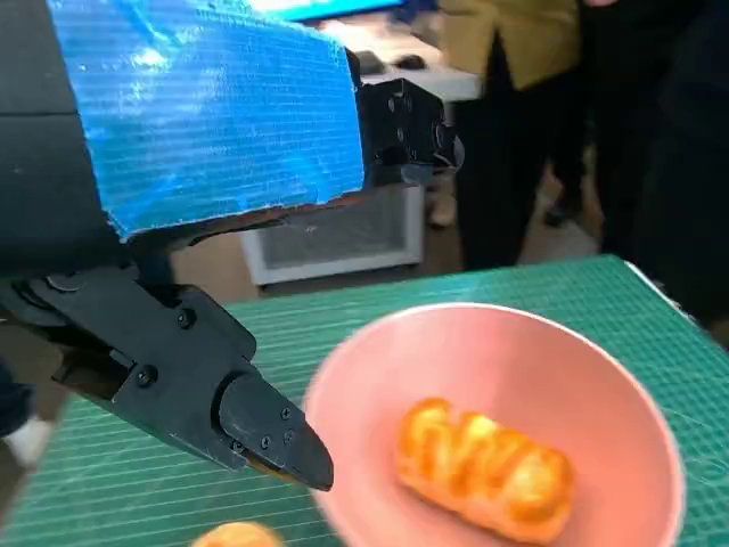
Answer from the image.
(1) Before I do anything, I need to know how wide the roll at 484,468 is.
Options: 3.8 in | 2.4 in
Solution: 2.4 in
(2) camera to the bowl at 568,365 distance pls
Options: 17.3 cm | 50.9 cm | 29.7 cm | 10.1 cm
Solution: 29.7 cm
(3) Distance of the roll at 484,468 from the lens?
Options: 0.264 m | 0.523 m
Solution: 0.264 m
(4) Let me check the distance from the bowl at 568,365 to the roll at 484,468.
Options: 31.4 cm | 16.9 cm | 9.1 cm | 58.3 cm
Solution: 9.1 cm
